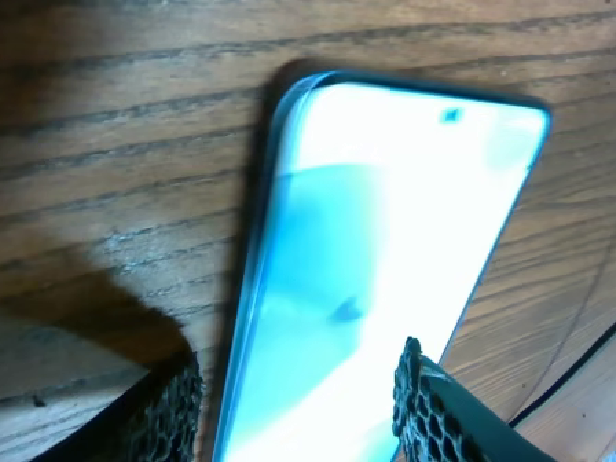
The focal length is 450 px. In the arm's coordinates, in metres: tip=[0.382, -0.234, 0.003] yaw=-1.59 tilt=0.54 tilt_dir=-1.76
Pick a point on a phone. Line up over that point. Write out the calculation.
Phone: at (402, 154)
Going straight down, the gripper lands at: (286, 355)
Error right in the image: about 0.025 m
Error up in the image: about 0.043 m
Image right, in the arm's axes = (cos(yaw), sin(yaw)) = (cos(-1.59), sin(-1.59)) = (-0.019, -1.000)
Image up, in the arm's axes = (-sin(yaw), cos(yaw)) = (1.000, -0.019)
Move = error right * image right + error up * image up = 0.025 * (-0.019, -1.000) + 0.043 * (1.000, -0.019) = (0.043, -0.026) m
Goal = tip + move = (0.382, -0.234) + (0.043, -0.026) = (0.425, -0.260) m
Length of the move = sqrt(0.043^2 + (-0.026)^2) = 0.050 m
Already lined up (within 0.02 m)? 0.050 >= 0.02, so no
